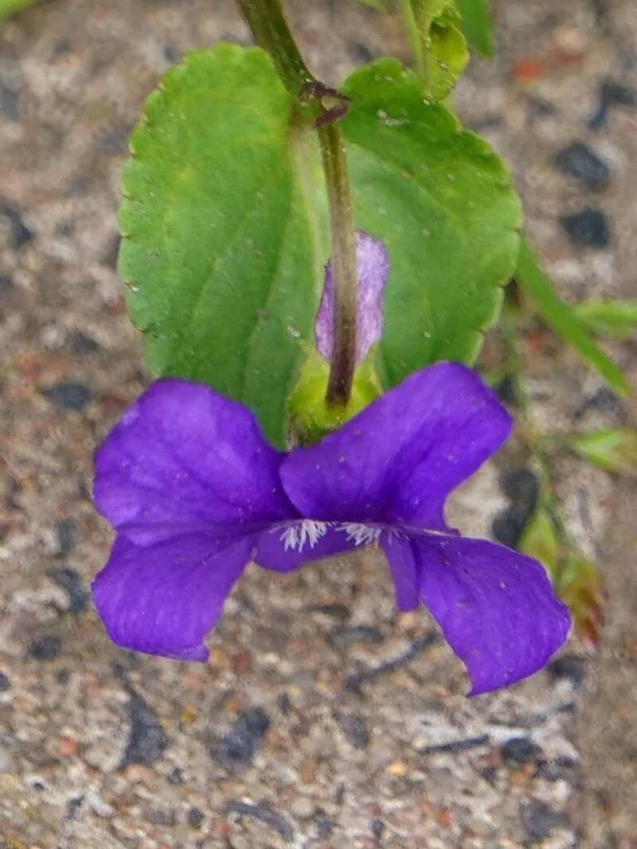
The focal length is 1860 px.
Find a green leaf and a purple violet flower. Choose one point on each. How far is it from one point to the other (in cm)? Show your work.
Green leaf: pixel (224, 231), depth ≈ 9.1 cm
Purple violet flower: pixel (314, 511), depth ≈ 7.9 cm
Offset in the image plane ≈ 1.4 cm
Depth offset = 9.1 − 7.9 = 1.2 cm
Total distance = √(offset in the image plane² + depth offset²) = √(1.4² + 1.2²) = 1.8 cm
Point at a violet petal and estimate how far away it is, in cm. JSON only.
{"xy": [401, 453], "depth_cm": 7.7}
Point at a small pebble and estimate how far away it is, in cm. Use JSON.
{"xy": [143, 734], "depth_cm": 10.2}
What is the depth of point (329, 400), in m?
0.08
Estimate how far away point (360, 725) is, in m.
0.10
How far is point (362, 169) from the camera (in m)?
0.09
